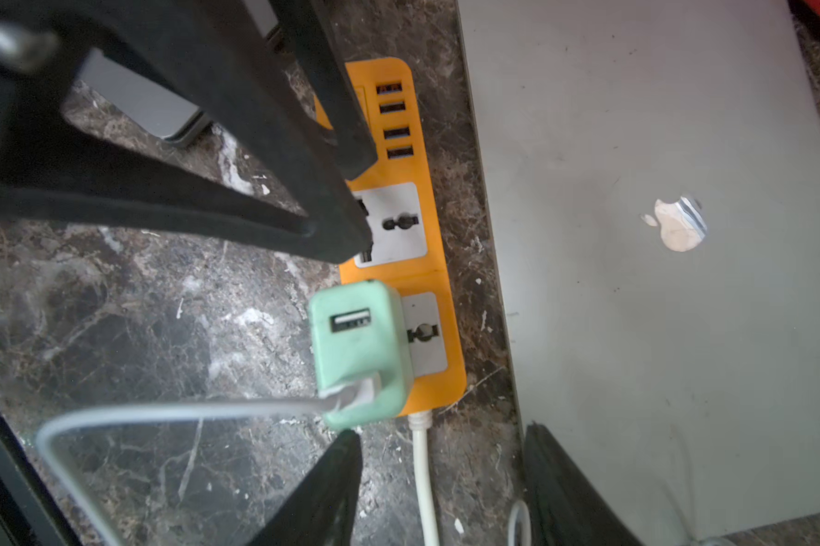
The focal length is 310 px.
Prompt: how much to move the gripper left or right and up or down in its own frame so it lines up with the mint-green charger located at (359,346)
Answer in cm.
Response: 2.6 cm left; 2.5 cm up

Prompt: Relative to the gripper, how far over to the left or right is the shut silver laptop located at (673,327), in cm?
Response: 12.4 cm right

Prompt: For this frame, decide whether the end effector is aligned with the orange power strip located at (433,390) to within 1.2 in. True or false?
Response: true

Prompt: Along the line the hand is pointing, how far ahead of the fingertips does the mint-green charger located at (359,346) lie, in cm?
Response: approximately 1.2 cm

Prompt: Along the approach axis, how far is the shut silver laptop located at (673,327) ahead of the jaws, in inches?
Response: approximately 2.9 in

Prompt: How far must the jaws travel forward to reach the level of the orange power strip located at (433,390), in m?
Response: approximately 0.038 m

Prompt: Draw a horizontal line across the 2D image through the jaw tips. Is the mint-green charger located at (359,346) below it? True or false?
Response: false

